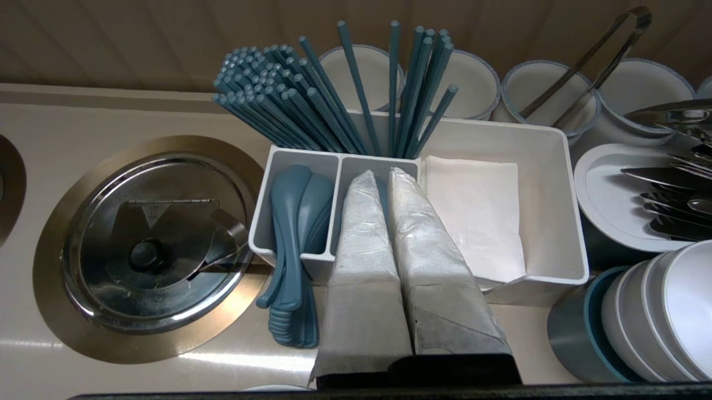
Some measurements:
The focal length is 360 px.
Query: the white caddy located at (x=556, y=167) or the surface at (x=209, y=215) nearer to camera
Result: That's the white caddy located at (x=556, y=167).
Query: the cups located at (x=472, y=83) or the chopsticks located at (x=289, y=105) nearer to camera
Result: That's the chopsticks.
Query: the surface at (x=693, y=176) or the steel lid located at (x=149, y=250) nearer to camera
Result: That's the surface at (x=693, y=176).
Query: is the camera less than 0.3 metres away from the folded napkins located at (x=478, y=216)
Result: No.
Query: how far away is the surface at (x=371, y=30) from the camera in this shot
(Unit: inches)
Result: The camera is 16.0 inches from the surface at (x=371, y=30).
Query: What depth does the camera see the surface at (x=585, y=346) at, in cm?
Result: Roughly 33.1 centimetres.
